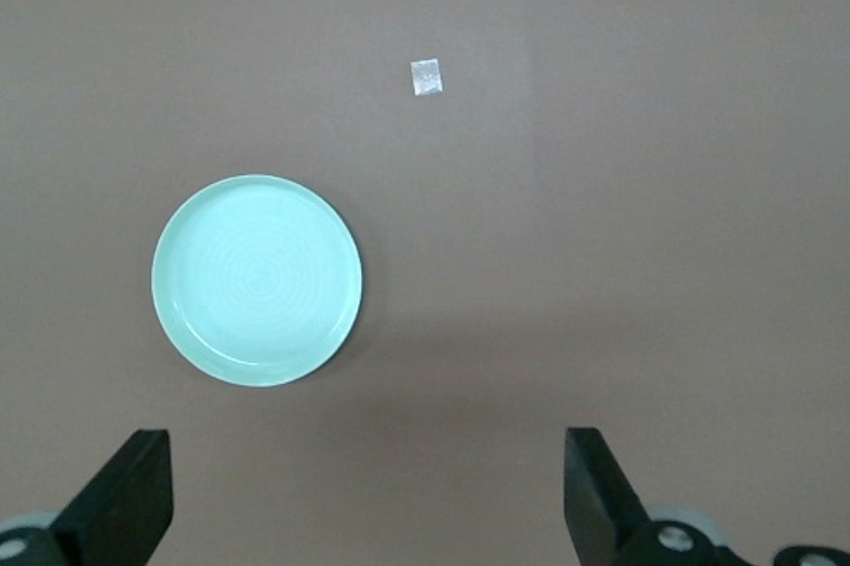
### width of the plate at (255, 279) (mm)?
187 millimetres.

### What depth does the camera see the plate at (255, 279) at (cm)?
59.6 centimetres.

